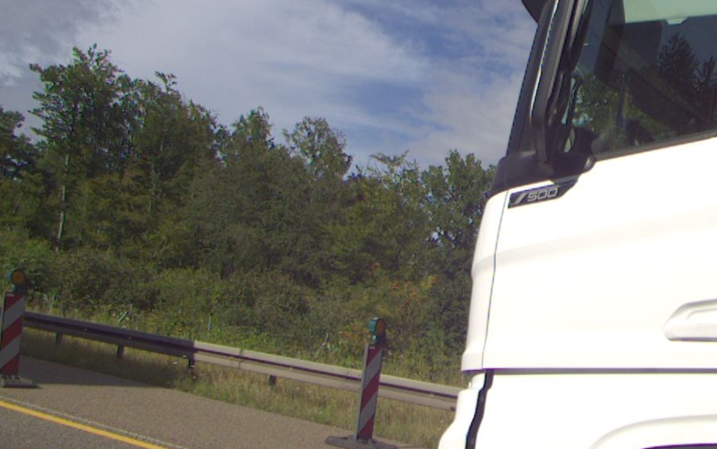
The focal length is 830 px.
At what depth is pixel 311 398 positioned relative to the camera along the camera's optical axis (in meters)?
13.0

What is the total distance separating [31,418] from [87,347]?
8593 millimetres

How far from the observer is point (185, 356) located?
46.5 ft

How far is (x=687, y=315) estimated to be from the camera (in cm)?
275

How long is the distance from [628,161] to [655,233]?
0.28m

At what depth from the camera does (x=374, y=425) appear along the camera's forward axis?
31.8 ft

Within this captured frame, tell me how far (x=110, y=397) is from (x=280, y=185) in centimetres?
6552

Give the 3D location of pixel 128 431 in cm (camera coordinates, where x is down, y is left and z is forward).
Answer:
(211, 237, 910)

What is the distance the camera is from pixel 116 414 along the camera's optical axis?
33.5 ft

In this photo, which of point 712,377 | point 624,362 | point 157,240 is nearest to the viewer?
point 712,377

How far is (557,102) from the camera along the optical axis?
2.96m

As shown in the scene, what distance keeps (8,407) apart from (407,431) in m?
4.63

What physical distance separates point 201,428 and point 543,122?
7.52 m

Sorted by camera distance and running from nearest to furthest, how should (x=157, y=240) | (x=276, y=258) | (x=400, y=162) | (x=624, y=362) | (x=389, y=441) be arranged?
1. (x=624, y=362)
2. (x=389, y=441)
3. (x=400, y=162)
4. (x=276, y=258)
5. (x=157, y=240)

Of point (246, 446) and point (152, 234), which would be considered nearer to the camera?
point (246, 446)

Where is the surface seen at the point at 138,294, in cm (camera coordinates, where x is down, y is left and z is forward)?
(248, 754, 3105)

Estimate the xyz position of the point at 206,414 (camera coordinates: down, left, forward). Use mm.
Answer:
(2355, 1911, 10935)

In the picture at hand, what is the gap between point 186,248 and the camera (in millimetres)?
77716

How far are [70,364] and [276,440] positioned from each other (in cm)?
738

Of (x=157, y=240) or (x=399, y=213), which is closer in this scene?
(x=399, y=213)

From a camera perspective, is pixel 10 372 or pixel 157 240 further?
pixel 157 240

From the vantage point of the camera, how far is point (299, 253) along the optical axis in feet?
229

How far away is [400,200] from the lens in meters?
50.2
